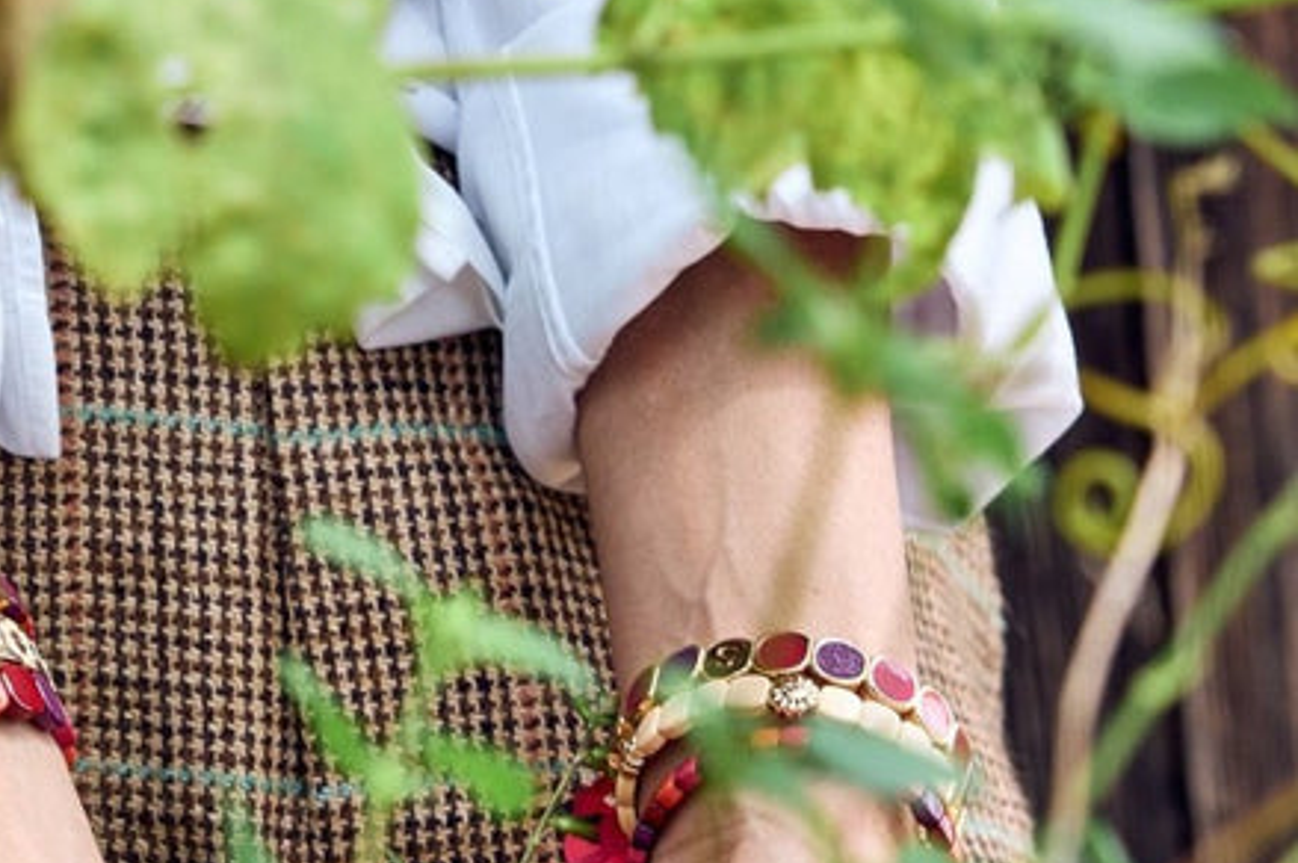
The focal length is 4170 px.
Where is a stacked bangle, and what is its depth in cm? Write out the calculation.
Pixel: (782, 719)
Edge pixels: (616, 716), (968, 749)
Size in the image = sqrt((968 - 616)**2 + (749 - 716)**2) = 354 px
Physical size ~ 6.7 cm
Depth = focal length * physical size / size in the image = 4170 * 6.7 / 354 = 78.9 cm
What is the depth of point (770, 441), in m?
0.849
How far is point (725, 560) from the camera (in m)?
0.844
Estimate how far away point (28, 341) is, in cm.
87.7
